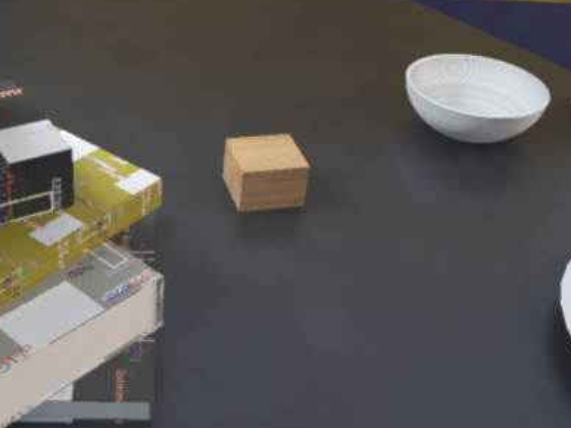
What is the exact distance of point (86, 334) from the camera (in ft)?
1.29

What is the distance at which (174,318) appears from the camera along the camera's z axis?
0.46 metres

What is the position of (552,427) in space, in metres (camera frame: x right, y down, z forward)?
(0.119, 0.095, 0.430)

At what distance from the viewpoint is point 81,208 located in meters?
0.42

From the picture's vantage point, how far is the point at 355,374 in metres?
0.44

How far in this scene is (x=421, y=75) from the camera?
666mm

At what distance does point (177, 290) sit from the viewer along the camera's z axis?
47.8cm

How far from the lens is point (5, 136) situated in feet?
1.34

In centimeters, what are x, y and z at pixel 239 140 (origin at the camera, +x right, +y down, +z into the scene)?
(-2.9, -4.5, 55.7)

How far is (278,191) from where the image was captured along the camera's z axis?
54.4 centimetres
